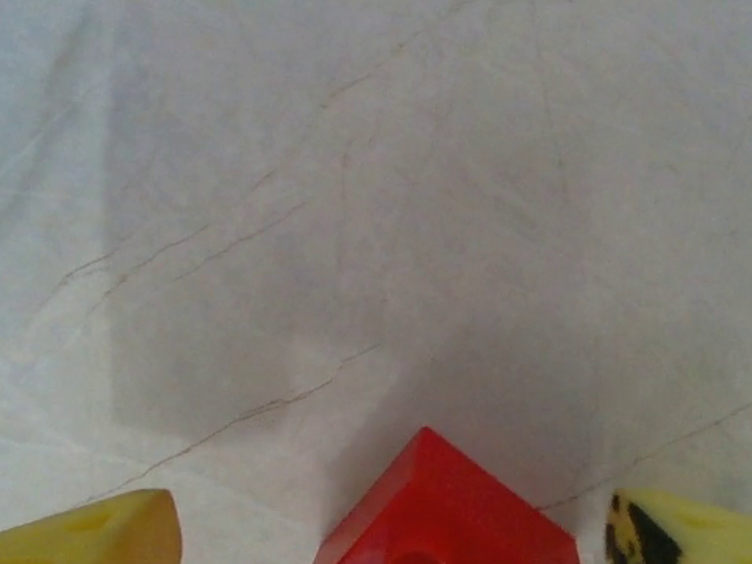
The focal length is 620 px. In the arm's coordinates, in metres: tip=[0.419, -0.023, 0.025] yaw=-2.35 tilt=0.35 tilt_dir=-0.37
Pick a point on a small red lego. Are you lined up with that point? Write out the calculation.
Small red lego: pixel (436, 536)
Spot straight below the gripper: (391, 521)
Error right in the picture ~ 0.007 m
Error up in the picture ~ 0.004 m
Picture right, in the arm's axes = (cos(yaw), sin(yaw)) = (cos(-2.35), sin(-2.35)) = (-0.703, -0.711)
Picture up, in the arm's axes = (-sin(yaw), cos(yaw)) = (0.711, -0.703)
Move = error right * picture right + error up * picture up = 0.007 * (-0.703, -0.711) + 0.004 * (0.711, -0.703) = (-0.002, -0.008) m
Target = tip + move = (0.419, -0.023) + (-0.002, -0.008) = (0.417, -0.031) m
Length of the move = sqrt((-0.002)**2 + (-0.008)**2) = 0.008 m
Lined up (within 0.02 m)? 0.008 < 0.02, so yes
